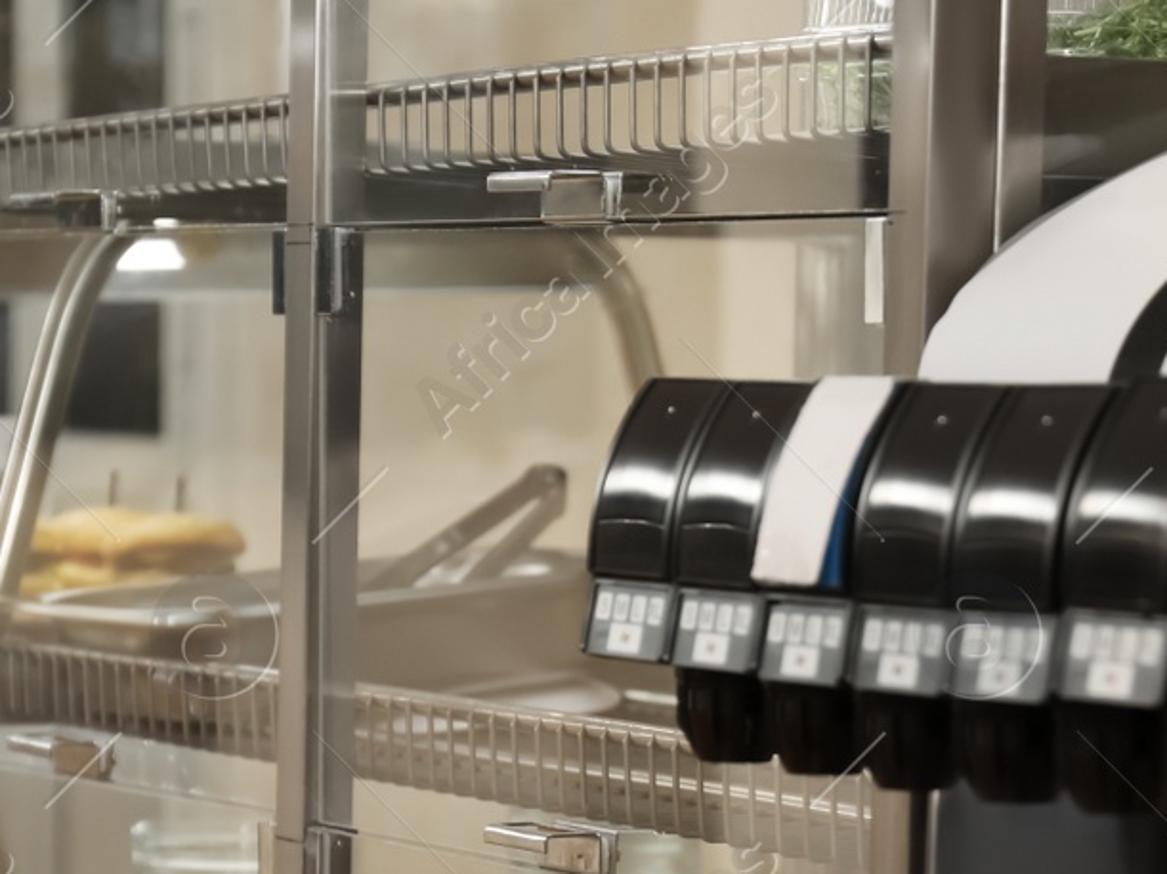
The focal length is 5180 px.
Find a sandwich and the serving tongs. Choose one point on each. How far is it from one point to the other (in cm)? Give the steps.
Sandwich: pixel (127, 548), depth ≈ 415.9 cm
Serving tongs: pixel (468, 533), depth ≈ 377.1 cm
Gap in the image plane ≈ 28.5 cm
Depth gap = 415.9 - 377.1 = 38.8 cm
Distance = √(gap in the image plane² + depth gap²) = √(28.5² + 38.8²) = 48.1 cm
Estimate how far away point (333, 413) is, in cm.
373.5
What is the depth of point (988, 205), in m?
3.141
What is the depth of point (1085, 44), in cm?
317.7
